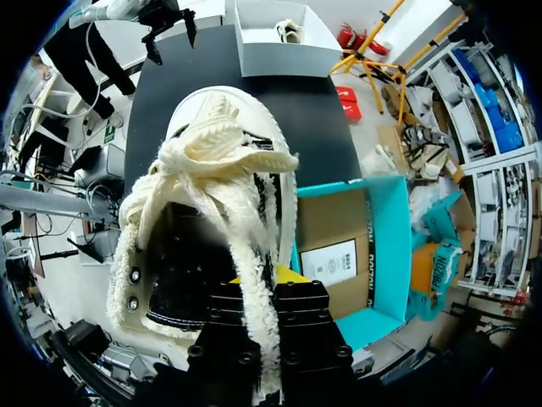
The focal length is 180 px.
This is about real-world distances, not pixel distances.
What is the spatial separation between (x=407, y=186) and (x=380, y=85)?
4.149 feet

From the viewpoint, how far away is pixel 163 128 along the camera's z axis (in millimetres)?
406

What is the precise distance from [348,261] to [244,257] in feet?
1.525

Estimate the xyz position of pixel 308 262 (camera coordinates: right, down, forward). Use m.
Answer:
(0.093, 0.156, 0.434)

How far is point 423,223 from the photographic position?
1153mm

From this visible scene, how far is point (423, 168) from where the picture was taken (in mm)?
1133

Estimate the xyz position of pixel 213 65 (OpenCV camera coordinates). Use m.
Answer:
(-0.193, -0.446, 0.441)

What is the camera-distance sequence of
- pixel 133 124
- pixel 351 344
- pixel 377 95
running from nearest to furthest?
pixel 351 344 → pixel 133 124 → pixel 377 95

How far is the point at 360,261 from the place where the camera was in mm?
453

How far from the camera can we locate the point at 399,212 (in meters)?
0.348

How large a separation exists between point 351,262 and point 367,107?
5.282 feet

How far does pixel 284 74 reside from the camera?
46.6 centimetres

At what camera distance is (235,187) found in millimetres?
75

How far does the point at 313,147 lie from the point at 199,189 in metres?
0.438

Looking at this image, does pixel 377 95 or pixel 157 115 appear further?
pixel 377 95

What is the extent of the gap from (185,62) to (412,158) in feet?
5.646

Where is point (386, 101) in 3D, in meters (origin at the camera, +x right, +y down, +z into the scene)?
(1.272, -1.112, 1.461)

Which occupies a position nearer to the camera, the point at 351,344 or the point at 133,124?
the point at 351,344

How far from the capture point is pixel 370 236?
1.468ft

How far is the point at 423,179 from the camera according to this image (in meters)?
1.154

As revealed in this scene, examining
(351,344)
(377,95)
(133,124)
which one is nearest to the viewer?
(351,344)

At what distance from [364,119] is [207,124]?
172.1 cm

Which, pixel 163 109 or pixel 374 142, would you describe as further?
pixel 374 142
